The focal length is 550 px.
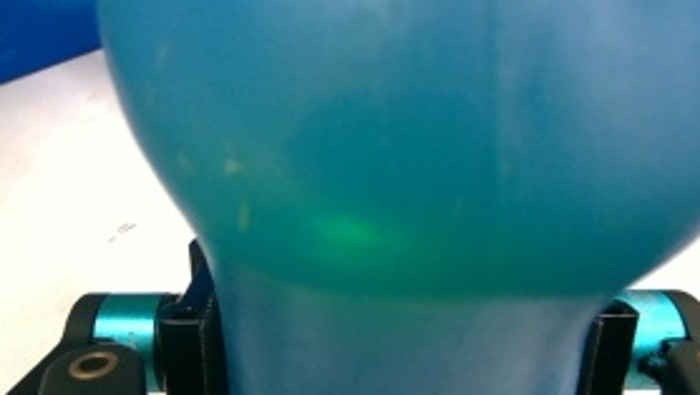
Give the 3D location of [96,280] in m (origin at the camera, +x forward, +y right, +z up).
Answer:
(0.243, -0.117, -0.038)

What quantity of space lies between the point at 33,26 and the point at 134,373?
1.305 feet

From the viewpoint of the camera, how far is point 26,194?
287 mm

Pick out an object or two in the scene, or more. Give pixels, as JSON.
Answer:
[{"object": "bottle", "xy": [436, 157]}]

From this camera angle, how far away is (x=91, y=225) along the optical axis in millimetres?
271

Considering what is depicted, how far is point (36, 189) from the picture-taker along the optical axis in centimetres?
29.1

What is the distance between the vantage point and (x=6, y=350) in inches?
8.30

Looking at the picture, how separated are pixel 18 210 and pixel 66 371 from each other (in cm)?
25.6

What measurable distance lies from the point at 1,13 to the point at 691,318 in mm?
420

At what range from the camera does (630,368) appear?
0.268 feet

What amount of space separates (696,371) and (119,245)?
0.813 ft

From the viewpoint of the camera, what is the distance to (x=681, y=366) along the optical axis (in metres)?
0.07

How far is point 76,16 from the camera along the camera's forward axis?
40.1 cm

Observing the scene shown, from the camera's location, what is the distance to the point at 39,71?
15.60 inches

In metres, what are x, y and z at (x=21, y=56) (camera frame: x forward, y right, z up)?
(0.381, -0.235, 0.101)
